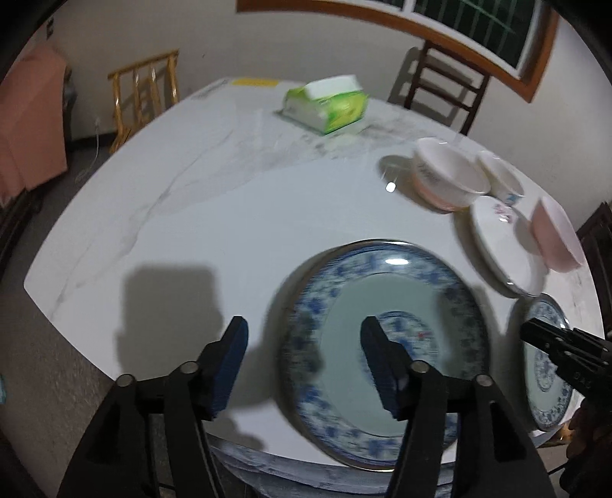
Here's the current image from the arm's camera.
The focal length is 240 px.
> At what distance from the camera does the spot at pixel (x=327, y=169) appear? (Unit: inches) Leave out the unit.
11.6
> How far is the spot at pixel (x=300, y=70) located from the spot at pixel (x=391, y=192)? (Unit: inches) Leave out the unit.
39.0
> Give the depth of the spot at pixel (x=260, y=442) relative to the camera. (Unit: inches) Leave out the unit.
5.0
> how far away is the spot at pixel (x=405, y=182) from the camera in this shot
(Unit: inches) Leave out the unit.
12.1
> Where along the depth axis is the spot at pixel (x=300, y=70), counting from the camera? (Unit: inches) Leave out the unit.
33.3
> How far from the camera would you say the spot at pixel (x=391, y=192) is? (Unit: inches) Leave out the unit.
11.3
